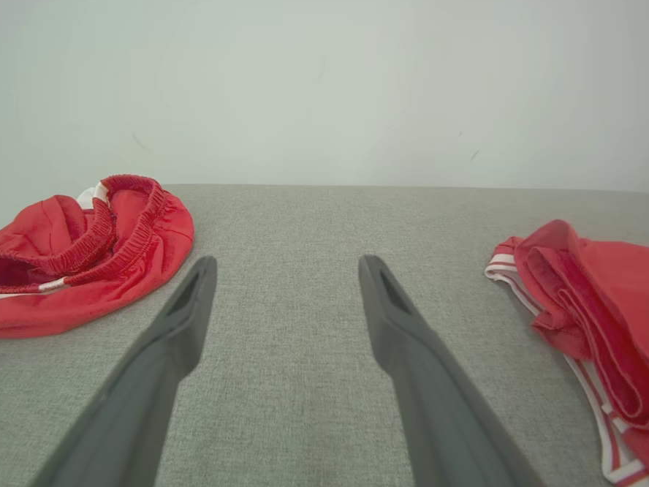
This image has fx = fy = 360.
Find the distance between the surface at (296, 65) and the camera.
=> 56.2 cm
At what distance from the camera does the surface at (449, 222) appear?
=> 38.0 cm
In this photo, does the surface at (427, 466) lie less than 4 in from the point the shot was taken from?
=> yes
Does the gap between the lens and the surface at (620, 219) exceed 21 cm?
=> yes
